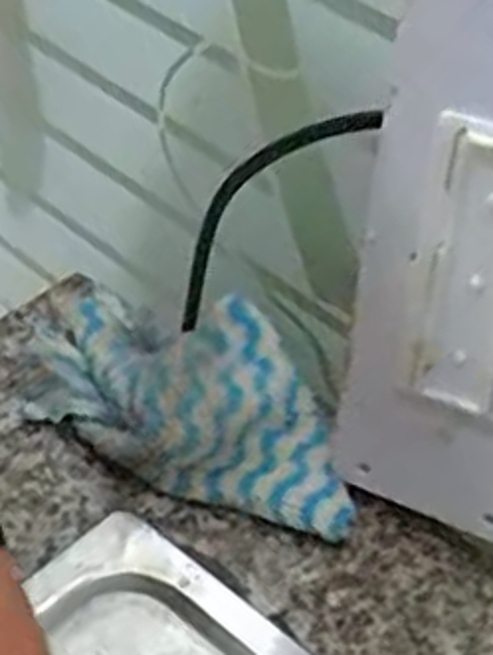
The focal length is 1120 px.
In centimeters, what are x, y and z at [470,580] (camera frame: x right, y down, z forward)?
(8.0, 9.1, 40.1)

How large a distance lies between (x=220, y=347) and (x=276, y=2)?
5.07 inches

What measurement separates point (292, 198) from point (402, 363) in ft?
0.351

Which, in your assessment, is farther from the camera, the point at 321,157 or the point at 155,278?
the point at 155,278

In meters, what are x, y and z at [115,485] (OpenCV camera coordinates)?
(-0.049, 0.059, 0.416)

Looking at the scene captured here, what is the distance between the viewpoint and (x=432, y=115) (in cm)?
31.6

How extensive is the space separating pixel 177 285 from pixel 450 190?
22.2 centimetres

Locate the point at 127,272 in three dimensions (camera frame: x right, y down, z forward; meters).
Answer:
(-0.058, -0.027, 0.551)

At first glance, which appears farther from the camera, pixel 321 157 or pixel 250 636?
pixel 321 157

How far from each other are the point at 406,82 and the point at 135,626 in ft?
0.633

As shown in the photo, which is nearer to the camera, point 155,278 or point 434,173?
point 434,173

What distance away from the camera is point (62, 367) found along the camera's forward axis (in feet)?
1.432

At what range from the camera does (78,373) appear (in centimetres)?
43.5

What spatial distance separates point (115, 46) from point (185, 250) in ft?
0.304

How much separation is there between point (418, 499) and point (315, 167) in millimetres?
128

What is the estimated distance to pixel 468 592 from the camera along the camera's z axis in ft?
1.304

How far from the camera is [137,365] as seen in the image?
416 millimetres

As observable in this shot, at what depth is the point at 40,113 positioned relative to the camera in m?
0.540

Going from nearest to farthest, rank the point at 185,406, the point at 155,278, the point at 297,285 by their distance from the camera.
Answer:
the point at 185,406
the point at 297,285
the point at 155,278

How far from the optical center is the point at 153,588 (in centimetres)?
37.8

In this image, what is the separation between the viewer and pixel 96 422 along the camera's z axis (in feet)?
1.385

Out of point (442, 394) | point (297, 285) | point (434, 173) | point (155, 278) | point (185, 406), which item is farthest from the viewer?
point (155, 278)

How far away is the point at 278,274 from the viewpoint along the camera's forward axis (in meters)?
0.476
